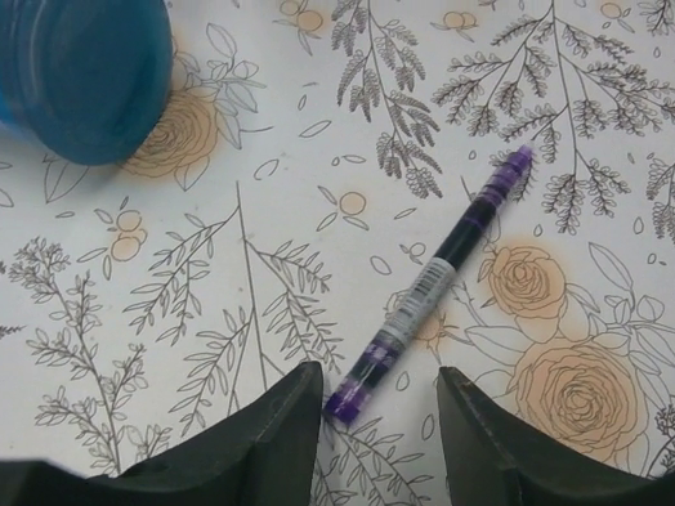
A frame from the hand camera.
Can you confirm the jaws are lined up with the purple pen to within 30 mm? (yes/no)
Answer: Yes
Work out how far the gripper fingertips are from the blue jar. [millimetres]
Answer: 123
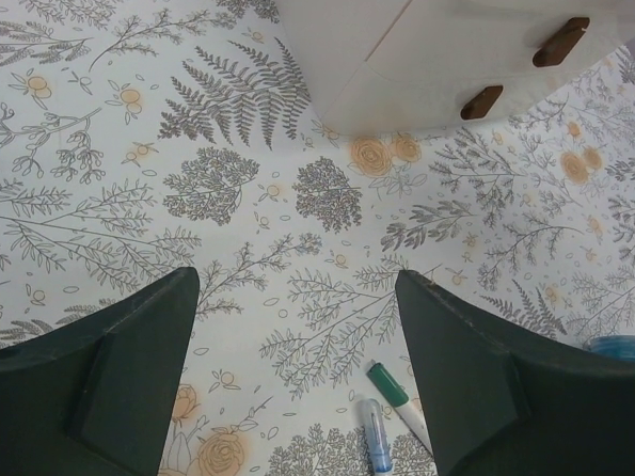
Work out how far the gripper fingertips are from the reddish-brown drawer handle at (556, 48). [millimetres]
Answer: 270
